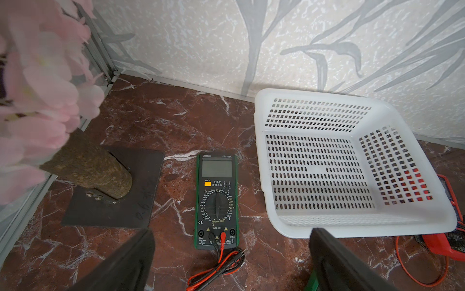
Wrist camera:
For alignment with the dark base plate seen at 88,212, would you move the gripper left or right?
left
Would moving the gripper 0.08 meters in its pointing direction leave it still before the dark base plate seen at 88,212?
yes
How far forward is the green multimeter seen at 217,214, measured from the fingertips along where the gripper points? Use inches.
approximately 5.9 inches
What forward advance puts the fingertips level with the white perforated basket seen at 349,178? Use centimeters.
approximately 25.8 centimeters
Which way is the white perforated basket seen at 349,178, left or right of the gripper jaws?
right
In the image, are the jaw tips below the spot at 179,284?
no
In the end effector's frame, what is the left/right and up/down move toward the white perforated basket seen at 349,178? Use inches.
right: 11.4 inches, then down: 6.3 inches
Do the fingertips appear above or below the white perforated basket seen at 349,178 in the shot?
below
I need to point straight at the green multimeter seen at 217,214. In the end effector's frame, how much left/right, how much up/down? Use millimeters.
left: 26 millimeters, then down: 152 millimeters
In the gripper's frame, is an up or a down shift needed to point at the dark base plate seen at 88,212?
down
